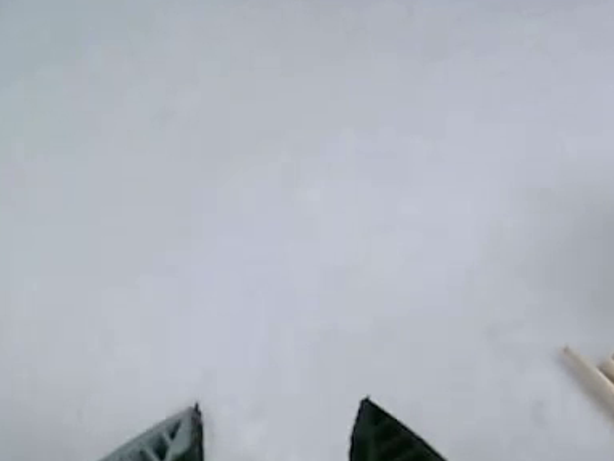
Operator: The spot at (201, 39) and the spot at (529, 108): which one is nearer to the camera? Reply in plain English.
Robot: The spot at (529, 108) sits closer.
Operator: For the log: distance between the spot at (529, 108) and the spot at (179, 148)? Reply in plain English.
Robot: Approximately 6.6 inches.
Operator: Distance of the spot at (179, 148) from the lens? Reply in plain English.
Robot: Approximately 14.2 inches.
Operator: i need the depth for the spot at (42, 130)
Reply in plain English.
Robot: I'd estimate 15.0 inches.
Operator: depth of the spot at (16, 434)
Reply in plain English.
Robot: The camera is 10.0 inches from the spot at (16, 434).
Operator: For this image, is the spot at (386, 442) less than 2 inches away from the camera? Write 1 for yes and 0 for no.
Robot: 0
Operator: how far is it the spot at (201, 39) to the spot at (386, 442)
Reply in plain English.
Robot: Somewhere around 13.8 inches.
